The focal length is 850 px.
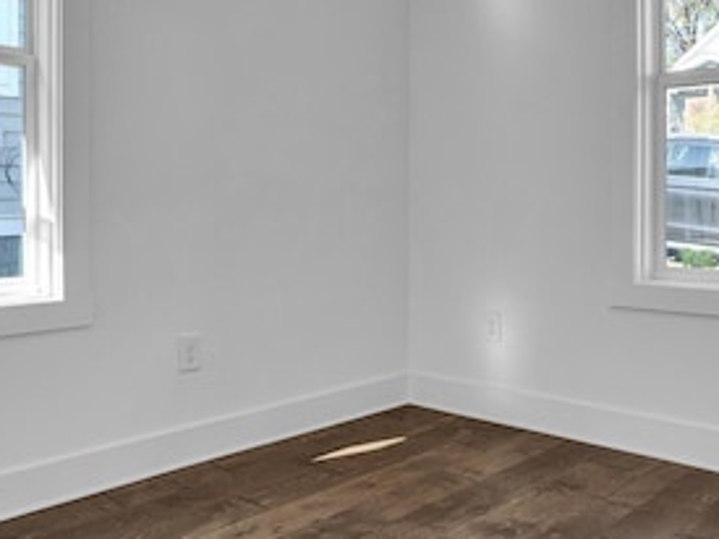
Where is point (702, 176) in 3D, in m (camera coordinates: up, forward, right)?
(0.36, 3.17, 1.32)

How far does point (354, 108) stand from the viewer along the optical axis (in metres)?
3.81

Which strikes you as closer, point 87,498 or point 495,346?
point 87,498

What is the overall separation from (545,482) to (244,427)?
3.91ft

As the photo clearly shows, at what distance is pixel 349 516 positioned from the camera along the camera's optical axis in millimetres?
2720

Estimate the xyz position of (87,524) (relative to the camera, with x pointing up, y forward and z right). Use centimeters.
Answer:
(-77, 270, -83)

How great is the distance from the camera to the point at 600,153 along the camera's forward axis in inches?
133

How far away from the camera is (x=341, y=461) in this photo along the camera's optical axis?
3.26 m

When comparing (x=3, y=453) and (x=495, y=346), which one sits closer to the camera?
(x=3, y=453)

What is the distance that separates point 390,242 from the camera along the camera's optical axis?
4.03 meters

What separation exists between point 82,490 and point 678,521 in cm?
194

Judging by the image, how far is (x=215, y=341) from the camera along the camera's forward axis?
3.34 m

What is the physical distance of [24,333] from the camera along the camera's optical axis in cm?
280

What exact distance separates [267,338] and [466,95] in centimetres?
142

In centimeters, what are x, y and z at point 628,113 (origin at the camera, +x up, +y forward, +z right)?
(61, 325, 106)

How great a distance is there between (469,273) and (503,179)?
466 millimetres

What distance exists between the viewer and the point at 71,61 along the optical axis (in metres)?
2.83

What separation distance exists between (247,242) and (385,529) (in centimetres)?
132

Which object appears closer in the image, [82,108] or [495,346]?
[82,108]

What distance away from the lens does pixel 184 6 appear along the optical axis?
3141 mm

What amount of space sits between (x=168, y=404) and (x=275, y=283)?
2.16 feet
